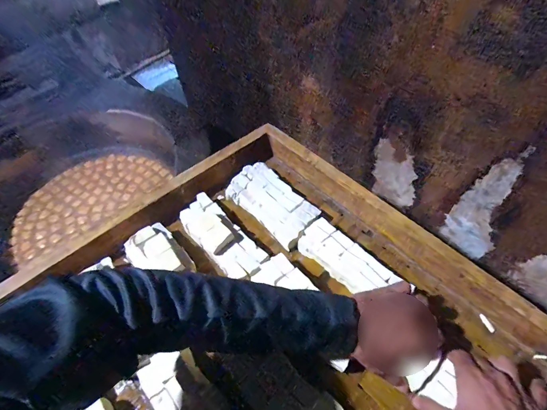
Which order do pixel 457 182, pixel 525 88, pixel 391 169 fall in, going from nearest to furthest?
pixel 525 88 → pixel 457 182 → pixel 391 169

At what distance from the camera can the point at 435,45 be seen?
1.922ft

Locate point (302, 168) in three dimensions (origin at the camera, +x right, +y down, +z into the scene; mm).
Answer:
(56, -69, 565)

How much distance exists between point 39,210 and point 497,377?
1710mm

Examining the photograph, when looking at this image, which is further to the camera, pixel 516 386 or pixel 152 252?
pixel 152 252

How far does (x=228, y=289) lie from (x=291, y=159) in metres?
0.345

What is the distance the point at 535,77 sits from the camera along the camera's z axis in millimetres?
491

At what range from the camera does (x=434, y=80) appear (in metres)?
0.627

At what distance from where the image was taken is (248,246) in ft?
1.547

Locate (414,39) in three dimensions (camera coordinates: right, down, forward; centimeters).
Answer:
(28.8, -33.8, 61.4)

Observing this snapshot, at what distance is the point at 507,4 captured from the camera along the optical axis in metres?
0.470

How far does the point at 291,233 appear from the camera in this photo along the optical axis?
0.483 m

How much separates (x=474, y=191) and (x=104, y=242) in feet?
2.487

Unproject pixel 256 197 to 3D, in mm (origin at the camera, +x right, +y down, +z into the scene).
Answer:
(-29, -13, 535)

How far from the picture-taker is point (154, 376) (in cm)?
37.2

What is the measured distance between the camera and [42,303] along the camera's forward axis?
0.233 metres

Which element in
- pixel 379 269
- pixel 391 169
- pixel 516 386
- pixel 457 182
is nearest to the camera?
pixel 516 386

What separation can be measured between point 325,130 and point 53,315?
0.851 meters

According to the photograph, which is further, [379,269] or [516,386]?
[379,269]

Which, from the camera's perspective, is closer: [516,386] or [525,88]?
[516,386]

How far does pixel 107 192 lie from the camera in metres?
1.423

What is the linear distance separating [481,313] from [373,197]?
0.216 m

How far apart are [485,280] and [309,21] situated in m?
0.677
